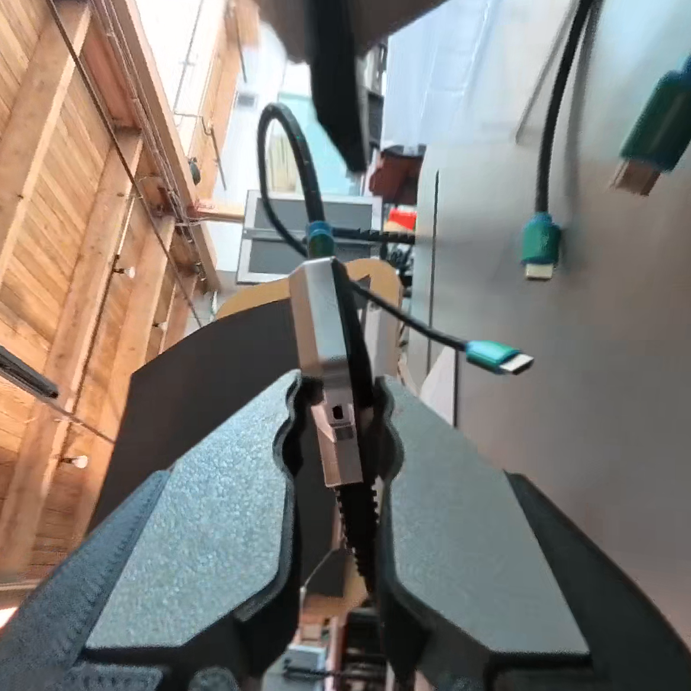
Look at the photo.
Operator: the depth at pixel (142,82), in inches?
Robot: Roughly 198.9in
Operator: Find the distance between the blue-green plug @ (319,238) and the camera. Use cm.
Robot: Roughly 16.3cm
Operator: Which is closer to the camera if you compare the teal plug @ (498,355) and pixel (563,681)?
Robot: Pixel (563,681)
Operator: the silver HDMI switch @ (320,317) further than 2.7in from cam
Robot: Yes
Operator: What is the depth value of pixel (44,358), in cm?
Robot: Roughly 430.9cm
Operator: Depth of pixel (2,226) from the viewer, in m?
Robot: Roughly 3.430m
